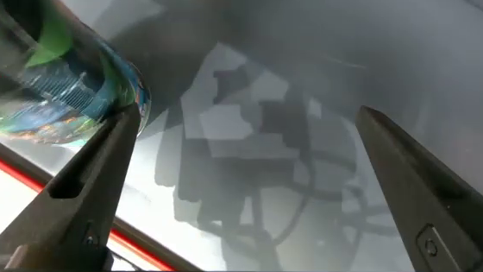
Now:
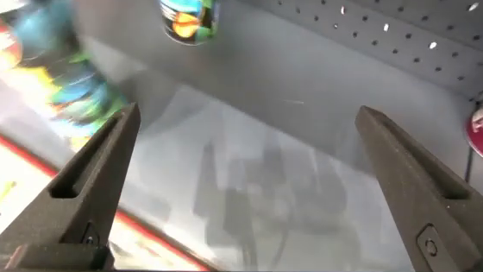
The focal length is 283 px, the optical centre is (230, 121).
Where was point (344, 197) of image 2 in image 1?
hidden
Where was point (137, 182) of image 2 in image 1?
hidden
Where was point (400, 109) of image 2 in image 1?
out of view
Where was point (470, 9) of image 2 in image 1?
out of view
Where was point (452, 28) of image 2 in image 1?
out of view
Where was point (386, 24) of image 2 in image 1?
out of view
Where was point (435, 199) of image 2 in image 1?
on the gripper
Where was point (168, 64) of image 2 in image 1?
out of view
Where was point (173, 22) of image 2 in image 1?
out of view
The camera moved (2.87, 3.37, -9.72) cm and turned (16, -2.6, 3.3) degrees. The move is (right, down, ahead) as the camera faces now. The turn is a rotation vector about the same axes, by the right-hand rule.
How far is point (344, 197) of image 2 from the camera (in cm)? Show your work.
In image 1: hidden, so can't triangulate
Depth by eye ≈ 27.6 cm
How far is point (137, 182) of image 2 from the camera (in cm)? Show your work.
In image 1: hidden, so can't triangulate
Depth by eye ≈ 27.6 cm
